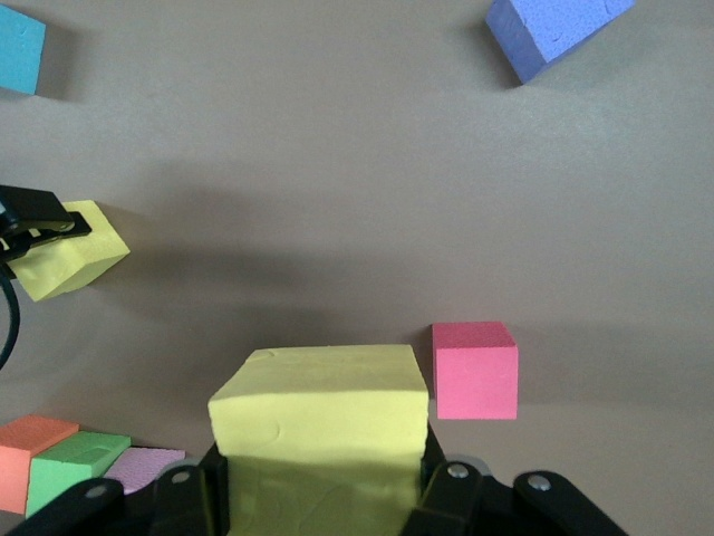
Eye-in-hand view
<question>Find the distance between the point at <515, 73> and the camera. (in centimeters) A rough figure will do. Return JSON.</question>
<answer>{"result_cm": 33}</answer>
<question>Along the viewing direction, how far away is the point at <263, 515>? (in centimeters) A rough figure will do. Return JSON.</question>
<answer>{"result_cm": 12}</answer>
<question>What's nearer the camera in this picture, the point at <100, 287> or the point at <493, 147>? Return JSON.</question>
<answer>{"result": "point at <493, 147>"}</answer>
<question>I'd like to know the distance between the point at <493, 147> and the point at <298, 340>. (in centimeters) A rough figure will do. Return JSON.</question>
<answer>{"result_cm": 24}</answer>
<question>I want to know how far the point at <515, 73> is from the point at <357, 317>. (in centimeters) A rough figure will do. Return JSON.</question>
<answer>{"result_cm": 24}</answer>
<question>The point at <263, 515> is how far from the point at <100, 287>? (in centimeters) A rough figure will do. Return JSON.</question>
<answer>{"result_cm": 37}</answer>
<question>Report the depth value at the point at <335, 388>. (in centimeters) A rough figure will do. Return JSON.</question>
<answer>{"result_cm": 13}</answer>
